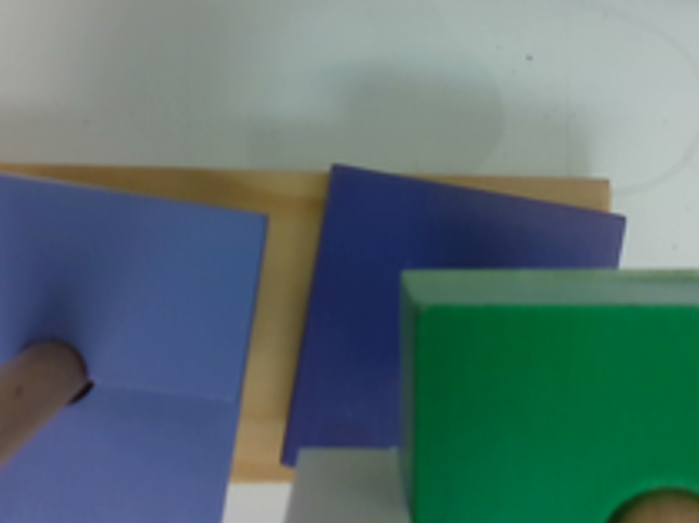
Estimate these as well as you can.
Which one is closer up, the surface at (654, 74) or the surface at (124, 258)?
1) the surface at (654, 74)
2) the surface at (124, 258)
2
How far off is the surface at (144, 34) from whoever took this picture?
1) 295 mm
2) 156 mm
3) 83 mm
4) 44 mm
1
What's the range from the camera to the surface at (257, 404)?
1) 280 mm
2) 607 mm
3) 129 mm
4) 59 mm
1
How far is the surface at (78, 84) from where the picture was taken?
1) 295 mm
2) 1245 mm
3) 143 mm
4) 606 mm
1
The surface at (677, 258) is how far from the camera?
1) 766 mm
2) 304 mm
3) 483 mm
2
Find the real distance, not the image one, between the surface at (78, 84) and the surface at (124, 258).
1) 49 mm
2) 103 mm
2
